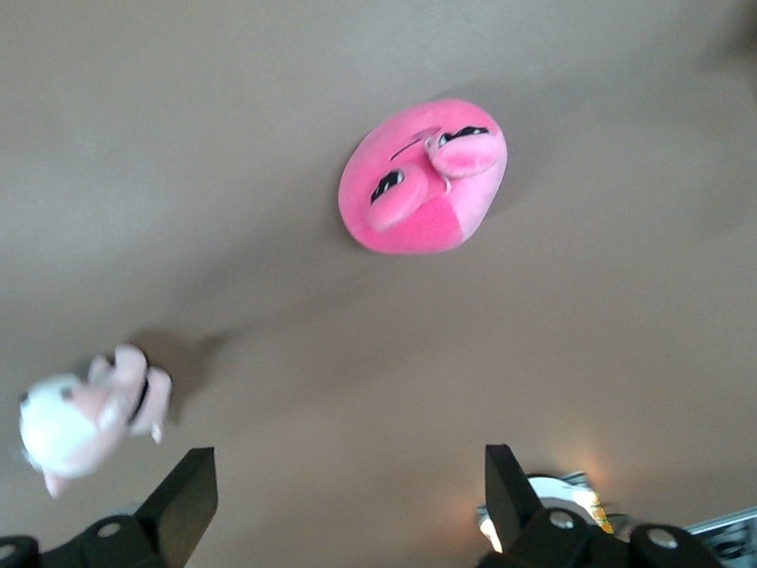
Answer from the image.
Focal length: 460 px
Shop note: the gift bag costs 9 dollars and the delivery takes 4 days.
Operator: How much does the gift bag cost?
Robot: The gift bag costs 9 dollars.
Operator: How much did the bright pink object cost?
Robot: I can't tell from the photo.
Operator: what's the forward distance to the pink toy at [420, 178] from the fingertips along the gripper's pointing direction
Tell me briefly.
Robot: The pink toy at [420, 178] is 23.3 cm ahead.
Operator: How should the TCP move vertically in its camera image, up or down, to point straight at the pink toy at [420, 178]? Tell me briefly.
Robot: Looks like up.
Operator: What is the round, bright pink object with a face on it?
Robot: It is a plush toy.
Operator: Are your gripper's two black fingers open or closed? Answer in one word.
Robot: Open
